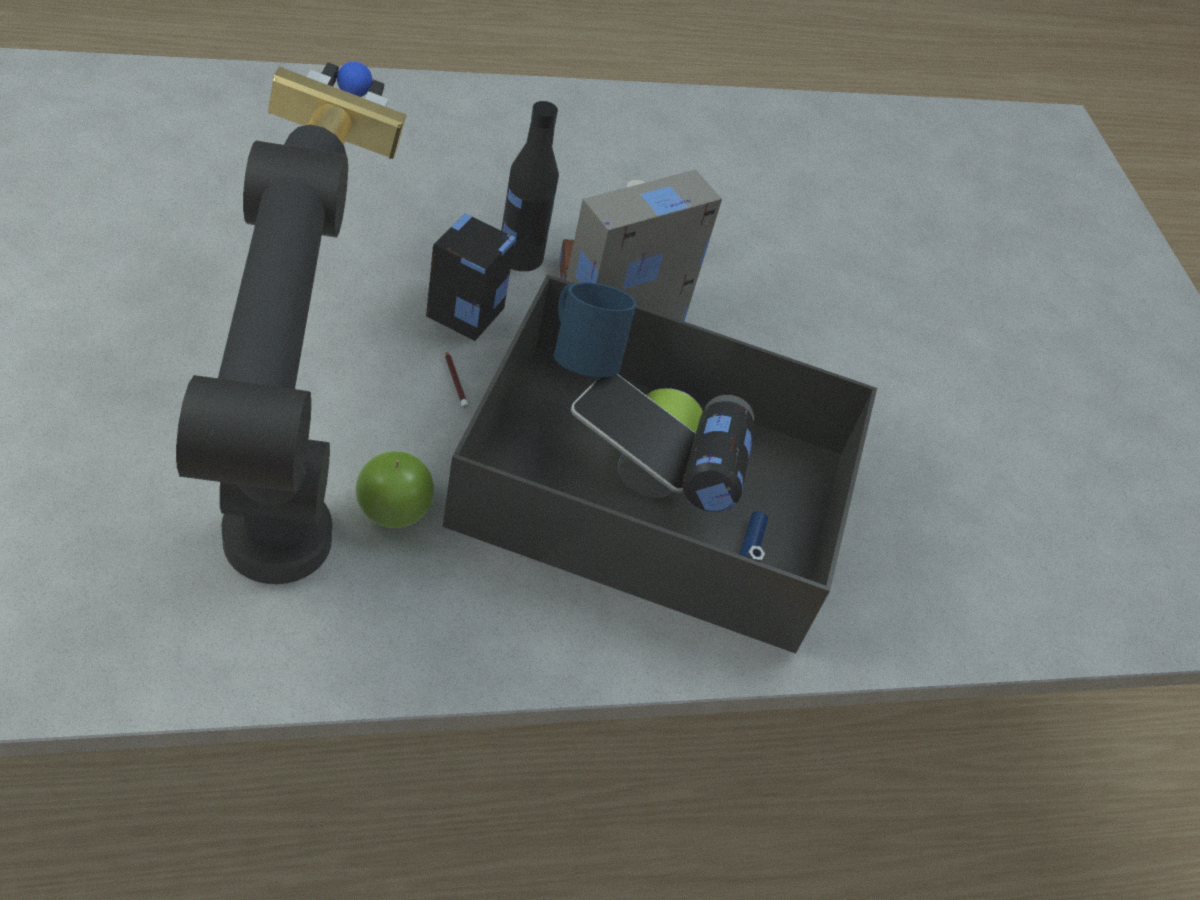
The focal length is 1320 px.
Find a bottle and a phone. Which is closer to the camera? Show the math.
Bottle: at (532, 190), depth: about 159.7 cm
Phone: at (637, 428), depth: about 143.9 cm
Depths: 143.9 < 159.7
Closer to the camera: phone
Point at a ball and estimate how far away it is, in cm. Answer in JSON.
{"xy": [354, 78], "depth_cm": 147.3}
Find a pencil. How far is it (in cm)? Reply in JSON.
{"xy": [456, 380], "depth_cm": 154.9}
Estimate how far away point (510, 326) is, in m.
1.632
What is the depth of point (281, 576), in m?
1.327
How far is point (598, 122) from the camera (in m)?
1.929
